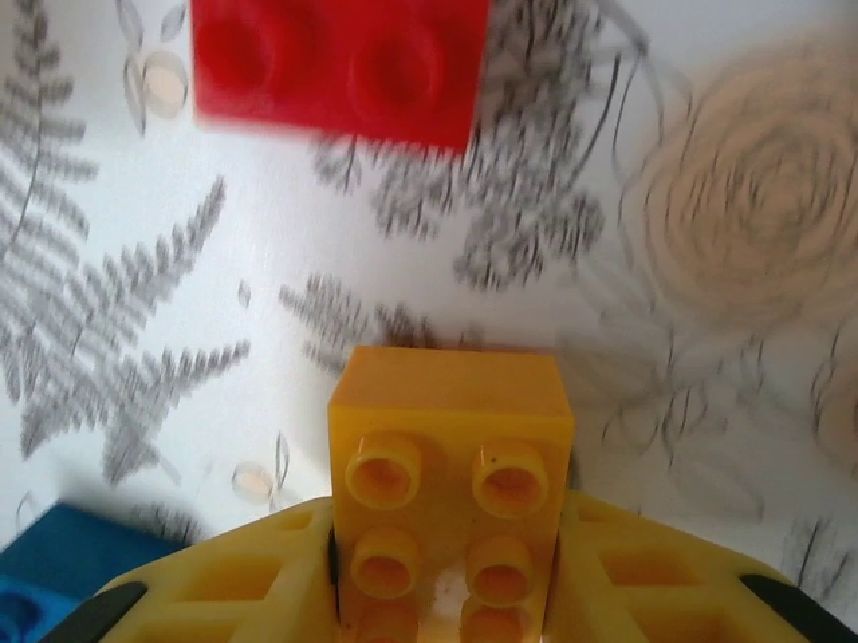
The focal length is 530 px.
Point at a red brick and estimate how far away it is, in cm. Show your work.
Pixel: (337, 68)
Opposite edges: (193, 77), (479, 77)
Size in pixels = 479 - 193 = 286 px
True size: about 3.0 cm
Depth = focal length * true size / size in pixels = 530 * 3.0 / 286 = 5.6 cm
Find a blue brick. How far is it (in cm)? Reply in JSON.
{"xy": [54, 564], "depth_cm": 10.3}
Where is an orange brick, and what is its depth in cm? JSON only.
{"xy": [449, 469], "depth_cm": 7.0}
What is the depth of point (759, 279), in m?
0.08
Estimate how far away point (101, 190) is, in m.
0.09
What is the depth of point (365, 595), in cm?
7.8
